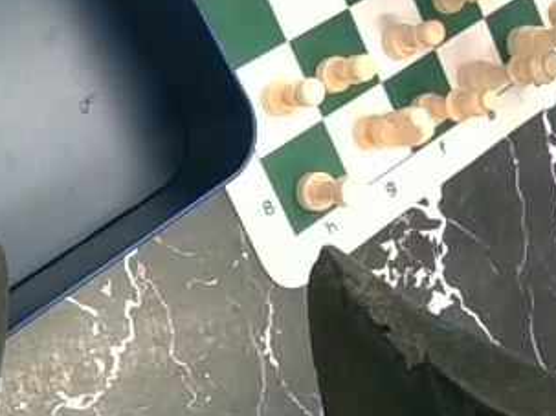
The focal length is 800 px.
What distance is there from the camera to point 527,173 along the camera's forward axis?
16.51 inches

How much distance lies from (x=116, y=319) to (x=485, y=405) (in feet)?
0.779

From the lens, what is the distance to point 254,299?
33.3 centimetres

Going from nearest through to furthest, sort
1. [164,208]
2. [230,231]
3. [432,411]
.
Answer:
[432,411] → [164,208] → [230,231]

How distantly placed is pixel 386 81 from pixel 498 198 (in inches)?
3.44

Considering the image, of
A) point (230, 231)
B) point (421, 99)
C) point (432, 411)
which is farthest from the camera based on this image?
point (421, 99)

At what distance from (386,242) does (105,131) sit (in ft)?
0.470

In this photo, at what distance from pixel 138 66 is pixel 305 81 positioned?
66 millimetres

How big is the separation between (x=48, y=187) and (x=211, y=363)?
0.322ft

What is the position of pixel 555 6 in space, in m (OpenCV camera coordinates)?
(0.141, -0.104, 0.426)

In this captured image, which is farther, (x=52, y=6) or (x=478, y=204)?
(x=478, y=204)

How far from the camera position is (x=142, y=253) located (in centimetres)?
30.6

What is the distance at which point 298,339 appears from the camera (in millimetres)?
345

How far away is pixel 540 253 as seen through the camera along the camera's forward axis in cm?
42.4

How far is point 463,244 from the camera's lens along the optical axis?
0.396m

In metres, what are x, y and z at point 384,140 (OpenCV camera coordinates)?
(0.044, -0.029, 0.347)

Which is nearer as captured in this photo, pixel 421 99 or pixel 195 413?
pixel 195 413

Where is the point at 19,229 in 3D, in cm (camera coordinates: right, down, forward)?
(-9.3, 0.8, 27.8)

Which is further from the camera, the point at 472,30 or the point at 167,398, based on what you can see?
the point at 472,30

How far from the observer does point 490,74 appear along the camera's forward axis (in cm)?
37.8

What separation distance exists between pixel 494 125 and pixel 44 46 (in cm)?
22.7

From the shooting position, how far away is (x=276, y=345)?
33.9 centimetres

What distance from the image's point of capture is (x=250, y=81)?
13.01 inches
